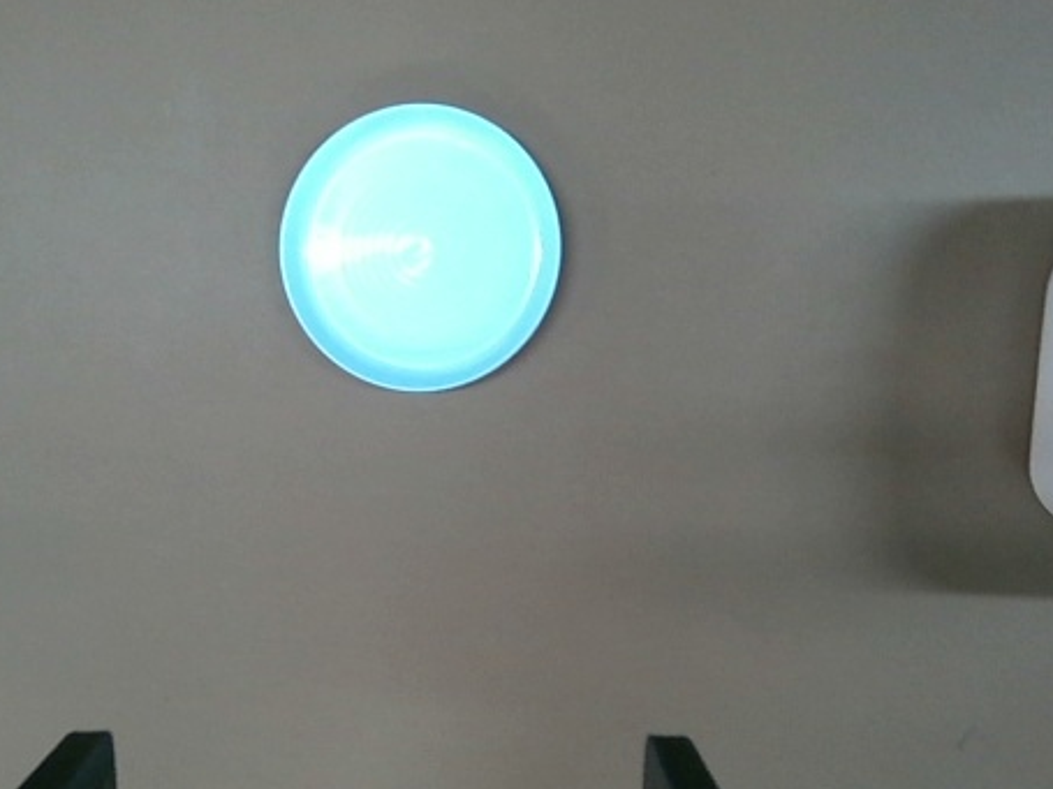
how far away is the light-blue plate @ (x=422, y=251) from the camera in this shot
Roughly 60.1 cm from the viewpoint.
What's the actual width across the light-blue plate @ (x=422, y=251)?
roughly 18.8 cm
